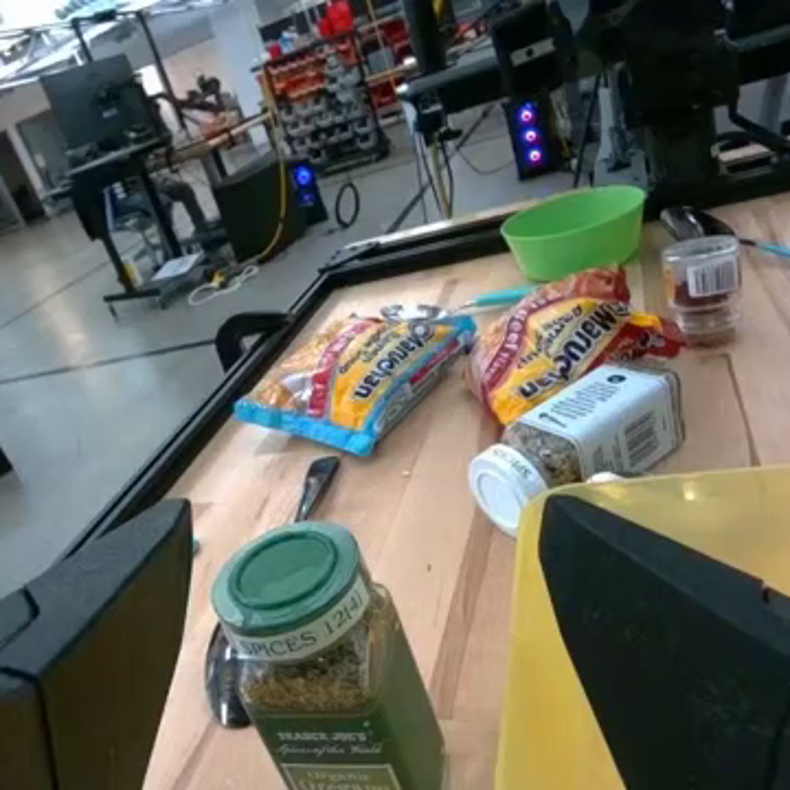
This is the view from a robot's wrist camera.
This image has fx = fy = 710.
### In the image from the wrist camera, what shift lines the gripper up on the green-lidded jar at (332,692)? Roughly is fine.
0 inches left / 4 inches down.

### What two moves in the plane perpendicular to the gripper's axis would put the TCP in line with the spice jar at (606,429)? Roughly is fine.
5 inches right / 3 inches down.

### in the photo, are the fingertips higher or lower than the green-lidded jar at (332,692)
Higher.

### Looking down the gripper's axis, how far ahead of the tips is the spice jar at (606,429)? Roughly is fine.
Roughly 8 inches.

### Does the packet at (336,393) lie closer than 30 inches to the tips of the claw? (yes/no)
Yes.

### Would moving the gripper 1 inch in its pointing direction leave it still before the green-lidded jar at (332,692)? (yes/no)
Yes.

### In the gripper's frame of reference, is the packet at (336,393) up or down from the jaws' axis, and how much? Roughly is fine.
4 inches down.

